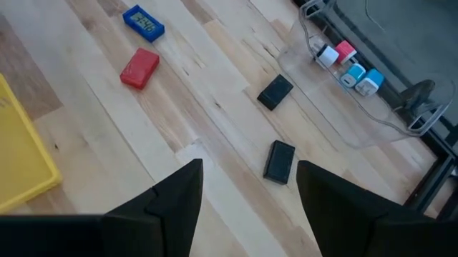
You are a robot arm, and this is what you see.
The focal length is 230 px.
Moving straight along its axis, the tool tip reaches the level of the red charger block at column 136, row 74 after 264 mm.
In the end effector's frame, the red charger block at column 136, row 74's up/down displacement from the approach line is 11 mm up.
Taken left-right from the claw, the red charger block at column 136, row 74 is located 152 mm left.
